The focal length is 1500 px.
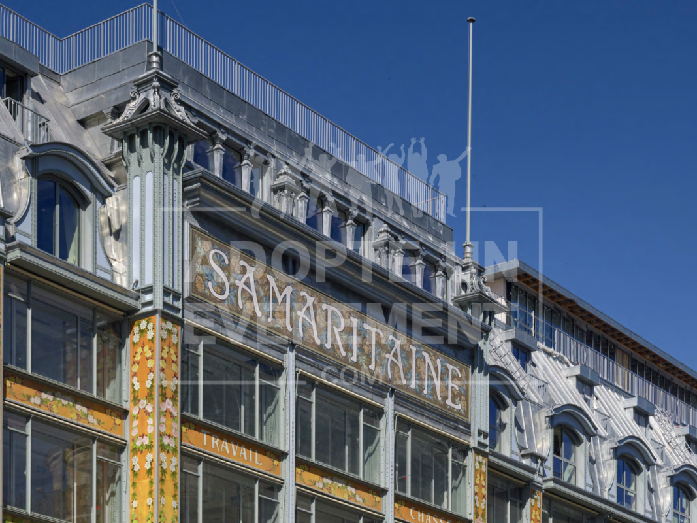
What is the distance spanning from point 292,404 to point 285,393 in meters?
0.37

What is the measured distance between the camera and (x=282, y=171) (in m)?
42.4

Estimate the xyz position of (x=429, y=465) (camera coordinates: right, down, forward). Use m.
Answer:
(2.43, 6.11, 45.00)

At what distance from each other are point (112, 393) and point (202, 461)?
109 inches

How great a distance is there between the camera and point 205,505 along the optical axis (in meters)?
36.3

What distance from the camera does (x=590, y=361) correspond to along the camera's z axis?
64.2 meters

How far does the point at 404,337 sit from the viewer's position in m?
44.7

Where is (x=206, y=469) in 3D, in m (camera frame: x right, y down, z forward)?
(-3.46, 5.06, 36.47)

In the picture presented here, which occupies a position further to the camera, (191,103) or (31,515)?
(191,103)

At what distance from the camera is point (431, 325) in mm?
45716

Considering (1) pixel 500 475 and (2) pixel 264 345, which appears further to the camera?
(1) pixel 500 475

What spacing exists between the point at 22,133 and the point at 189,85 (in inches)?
237

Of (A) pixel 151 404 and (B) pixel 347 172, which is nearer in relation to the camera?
(A) pixel 151 404

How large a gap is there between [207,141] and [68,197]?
5.92 m

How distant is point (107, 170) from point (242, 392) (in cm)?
662

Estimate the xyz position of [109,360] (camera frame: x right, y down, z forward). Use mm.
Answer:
(-5698, 2358, 35725)

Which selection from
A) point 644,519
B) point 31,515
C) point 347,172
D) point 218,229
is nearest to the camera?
point 31,515

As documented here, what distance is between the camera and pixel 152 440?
34.8 m

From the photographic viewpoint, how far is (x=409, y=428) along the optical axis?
44.3 metres

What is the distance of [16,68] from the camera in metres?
38.7

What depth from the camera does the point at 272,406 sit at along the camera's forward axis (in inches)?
1540

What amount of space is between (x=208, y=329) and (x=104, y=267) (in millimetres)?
3012

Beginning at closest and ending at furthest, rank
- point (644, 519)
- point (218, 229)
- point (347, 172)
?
point (218, 229), point (347, 172), point (644, 519)
